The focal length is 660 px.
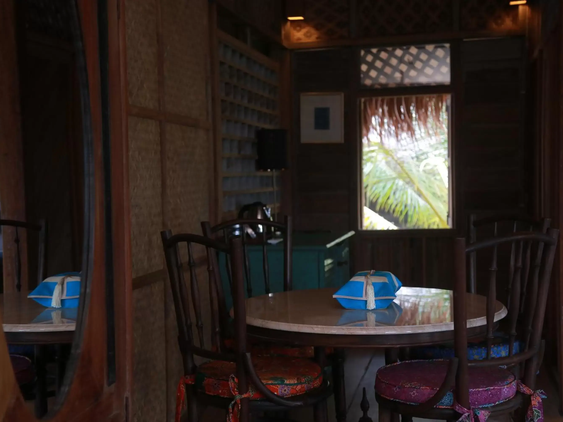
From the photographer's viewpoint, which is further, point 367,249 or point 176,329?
point 367,249

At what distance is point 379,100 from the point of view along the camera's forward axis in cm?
569

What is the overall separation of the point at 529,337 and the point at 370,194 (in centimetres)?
360

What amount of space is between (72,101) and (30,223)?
34 centimetres

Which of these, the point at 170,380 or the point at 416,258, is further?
the point at 416,258

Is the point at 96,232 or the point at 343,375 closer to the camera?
the point at 96,232

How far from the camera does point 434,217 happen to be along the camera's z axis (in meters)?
5.64

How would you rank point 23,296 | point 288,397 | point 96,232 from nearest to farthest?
point 23,296 → point 96,232 → point 288,397

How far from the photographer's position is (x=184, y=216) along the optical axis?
3462 mm

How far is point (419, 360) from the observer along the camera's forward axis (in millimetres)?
2524

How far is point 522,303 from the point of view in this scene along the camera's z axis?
102 inches

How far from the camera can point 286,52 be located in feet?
18.6

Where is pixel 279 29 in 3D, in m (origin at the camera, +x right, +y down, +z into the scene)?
(-0.02, -1.49, 5.41)

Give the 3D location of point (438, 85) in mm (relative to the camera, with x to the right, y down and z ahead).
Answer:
(1320, -1055, 5513)

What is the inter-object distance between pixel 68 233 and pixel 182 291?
0.88 meters

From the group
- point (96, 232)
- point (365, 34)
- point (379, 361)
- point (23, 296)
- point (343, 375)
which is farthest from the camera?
point (365, 34)

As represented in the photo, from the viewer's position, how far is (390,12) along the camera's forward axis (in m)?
5.53

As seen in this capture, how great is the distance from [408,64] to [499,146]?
102 cm

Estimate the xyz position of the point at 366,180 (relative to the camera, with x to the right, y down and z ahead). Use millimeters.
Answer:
(742, -270, 5731)

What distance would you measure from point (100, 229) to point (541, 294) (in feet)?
4.58

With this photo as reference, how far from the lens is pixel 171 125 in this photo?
3.30m

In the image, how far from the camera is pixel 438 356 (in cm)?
271

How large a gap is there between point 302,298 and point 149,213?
2.80 feet
